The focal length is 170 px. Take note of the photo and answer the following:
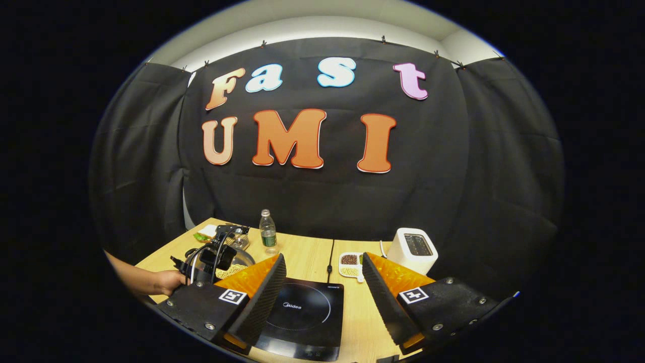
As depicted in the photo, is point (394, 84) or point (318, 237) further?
point (318, 237)

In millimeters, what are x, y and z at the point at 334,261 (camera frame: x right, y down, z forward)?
(44, 339, 568)

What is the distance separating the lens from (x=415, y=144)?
0.638 m

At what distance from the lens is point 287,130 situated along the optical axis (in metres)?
0.685

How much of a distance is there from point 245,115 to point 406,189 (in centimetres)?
90.2

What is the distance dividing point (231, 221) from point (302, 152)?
0.656 metres

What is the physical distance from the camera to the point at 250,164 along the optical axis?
2.470 feet

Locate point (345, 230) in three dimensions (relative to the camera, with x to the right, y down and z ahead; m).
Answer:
(0.111, 0.258, 0.789)

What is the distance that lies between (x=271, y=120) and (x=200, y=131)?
541mm

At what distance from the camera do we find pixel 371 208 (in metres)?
0.743

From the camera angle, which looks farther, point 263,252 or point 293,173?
point 293,173

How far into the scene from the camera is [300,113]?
25.70 inches

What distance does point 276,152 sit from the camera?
28.31 inches

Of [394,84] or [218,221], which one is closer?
[394,84]

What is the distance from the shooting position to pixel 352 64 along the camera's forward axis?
0.559 metres

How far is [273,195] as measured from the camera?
79.0cm

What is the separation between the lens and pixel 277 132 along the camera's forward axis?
2.255 ft

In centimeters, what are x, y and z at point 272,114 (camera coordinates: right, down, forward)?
(-23.9, -37.7, 66.1)

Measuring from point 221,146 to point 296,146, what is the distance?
0.445 metres

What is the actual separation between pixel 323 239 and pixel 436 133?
807mm

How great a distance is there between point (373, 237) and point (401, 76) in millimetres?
953
